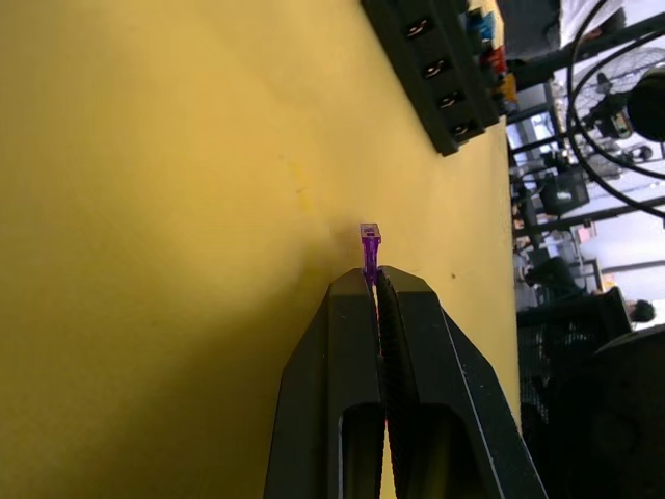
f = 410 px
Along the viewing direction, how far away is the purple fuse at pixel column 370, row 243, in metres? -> Estimated at 0.098 m.
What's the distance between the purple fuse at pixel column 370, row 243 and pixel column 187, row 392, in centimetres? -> 5.3 cm or so.
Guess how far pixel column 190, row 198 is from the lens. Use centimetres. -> The depth is 6.9 cm.
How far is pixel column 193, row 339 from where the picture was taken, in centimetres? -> Looks like 6.4 cm.
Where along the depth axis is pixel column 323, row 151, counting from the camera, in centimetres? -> The depth is 10.5 cm.
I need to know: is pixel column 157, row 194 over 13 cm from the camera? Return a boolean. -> False
